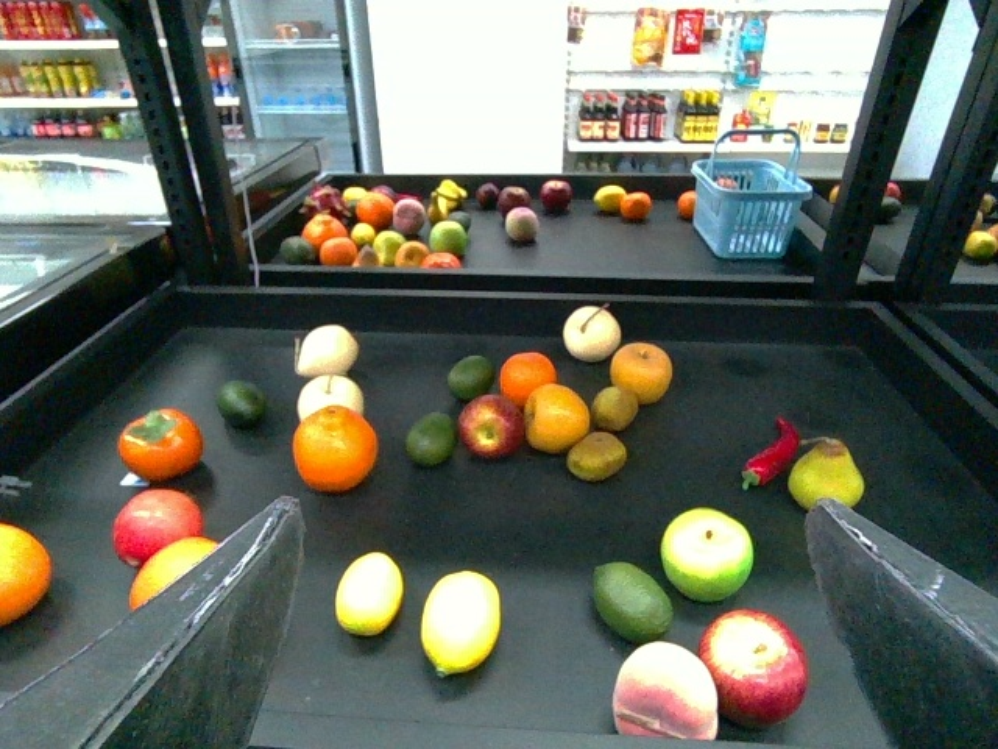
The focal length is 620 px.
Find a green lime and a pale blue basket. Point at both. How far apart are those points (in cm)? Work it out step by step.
Green lime: pixel (632, 601), depth ~ 53.6 cm
Pale blue basket: pixel (746, 222), depth ~ 122.9 cm
Offset in the image plane ~ 63.1 cm
Depth offset = 122.9 - 53.6 = 69.3 cm
Distance = sqrt(offset in the image plane**2 + depth offset**2) = sqrt(63.1**2 + 69.3**2) = 93.7 cm
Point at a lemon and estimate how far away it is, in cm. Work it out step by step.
Pixel: (462, 617)
Edge pixels: (460, 571), (460, 671)
Size in pixels = 671 - 571 = 100 px
True size ~ 8.2 cm
Distance = focal length * true size / size in pixels = 620 * 8.2 / 100 = 50.8 cm
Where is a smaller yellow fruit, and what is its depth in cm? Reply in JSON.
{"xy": [608, 198], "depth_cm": 150.2}
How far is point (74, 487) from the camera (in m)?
0.729
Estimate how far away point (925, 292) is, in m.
0.981
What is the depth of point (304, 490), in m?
0.725
